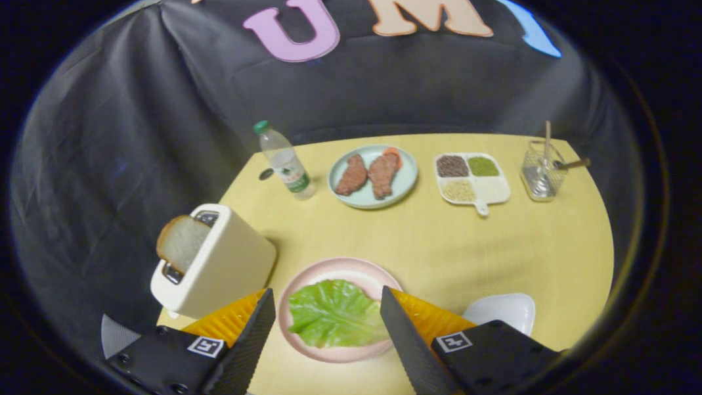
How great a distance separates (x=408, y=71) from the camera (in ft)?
1.72

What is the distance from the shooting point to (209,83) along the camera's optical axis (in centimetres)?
57.5

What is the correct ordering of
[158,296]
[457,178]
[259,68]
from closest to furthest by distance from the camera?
[158,296] → [457,178] → [259,68]

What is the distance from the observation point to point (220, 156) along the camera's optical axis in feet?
2.47

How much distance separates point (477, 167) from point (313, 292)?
1.474 feet

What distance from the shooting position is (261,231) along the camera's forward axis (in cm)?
47.3

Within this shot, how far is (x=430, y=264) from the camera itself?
32.8 centimetres

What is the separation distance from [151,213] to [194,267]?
22.18 inches

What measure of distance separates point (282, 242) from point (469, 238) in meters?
0.38

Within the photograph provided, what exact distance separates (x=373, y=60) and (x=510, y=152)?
493mm

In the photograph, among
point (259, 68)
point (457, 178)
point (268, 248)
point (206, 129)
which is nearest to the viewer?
point (268, 248)

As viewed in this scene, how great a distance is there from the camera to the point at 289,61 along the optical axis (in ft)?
1.80

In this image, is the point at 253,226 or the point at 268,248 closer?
the point at 268,248

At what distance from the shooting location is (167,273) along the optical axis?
229 millimetres

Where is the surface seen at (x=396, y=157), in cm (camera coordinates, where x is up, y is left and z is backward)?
(11.1, -11.1, -50.6)

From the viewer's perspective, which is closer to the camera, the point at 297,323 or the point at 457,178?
the point at 297,323

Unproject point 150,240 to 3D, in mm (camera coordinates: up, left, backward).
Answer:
(-166, 711, -505)

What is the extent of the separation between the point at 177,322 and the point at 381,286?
0.49 meters

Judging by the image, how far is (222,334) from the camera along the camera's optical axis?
0.219ft

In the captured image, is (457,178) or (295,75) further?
(295,75)

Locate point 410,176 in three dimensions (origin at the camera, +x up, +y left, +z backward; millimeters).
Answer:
(54, -134, -467)

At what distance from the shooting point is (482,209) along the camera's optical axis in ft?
1.16

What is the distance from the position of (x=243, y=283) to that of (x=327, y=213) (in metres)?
0.25
